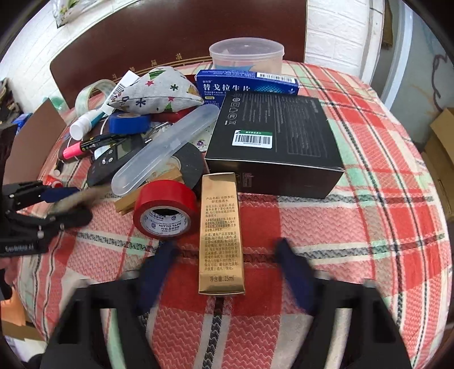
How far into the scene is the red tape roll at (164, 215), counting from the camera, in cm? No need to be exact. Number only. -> 13
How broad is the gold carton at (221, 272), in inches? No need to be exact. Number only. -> 1
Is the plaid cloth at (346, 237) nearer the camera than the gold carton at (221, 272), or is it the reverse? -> gold carton
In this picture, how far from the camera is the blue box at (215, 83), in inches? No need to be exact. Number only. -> 6
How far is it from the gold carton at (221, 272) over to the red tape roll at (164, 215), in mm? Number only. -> 66
